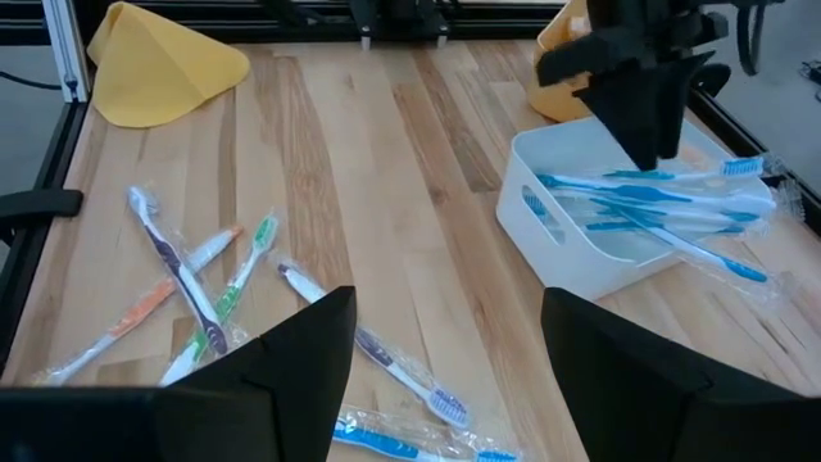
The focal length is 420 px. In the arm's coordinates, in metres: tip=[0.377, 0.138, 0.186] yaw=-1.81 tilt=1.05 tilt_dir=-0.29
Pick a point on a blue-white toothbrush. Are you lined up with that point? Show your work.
Blue-white toothbrush: pixel (352, 435)
Spot straight below the gripper: (395, 460)
Error right in the image ≈ -0.029 m
Error up in the image ≈ 0.013 m
Image right, in the arm's axes = (cos(yaw), sin(yaw)) = (cos(-1.81), sin(-1.81)) = (-0.237, -0.972)
Image up, in the arm's axes = (-sin(yaw), cos(yaw)) = (0.972, -0.237)
Move = error right * image right + error up * image up = -0.029 * (-0.237, -0.972) + 0.013 * (0.972, -0.237) = (0.020, 0.025) m
Target = tip + move = (0.377, 0.138) + (0.020, 0.025) = (0.397, 0.163) m
Length of the move = sqrt(0.020^2 + 0.025^2) = 0.032 m
Lined up (within 0.02 m)? 0.032 >= 0.02, so no
